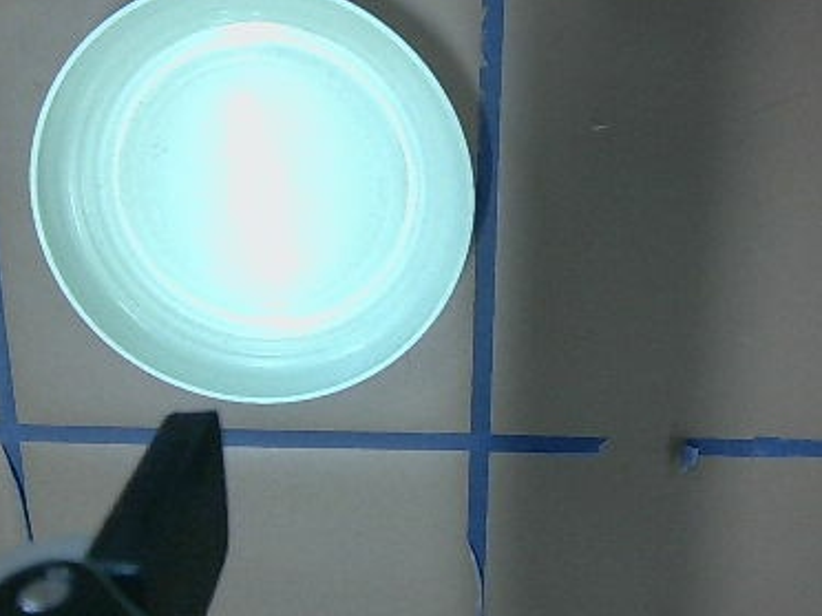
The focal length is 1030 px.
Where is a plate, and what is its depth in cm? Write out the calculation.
Location: (255, 179)
Opposite edges: (32, 188), (471, 188)
Span in the image = 471 - 32 = 439 px
Actual span: about 19.5 cm
Distance from the camera = focal length * actual span / span in the image = 1030 * 19.5 / 439 = 45.8 cm
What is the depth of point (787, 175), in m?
0.476
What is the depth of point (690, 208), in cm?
48.1
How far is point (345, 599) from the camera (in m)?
0.547
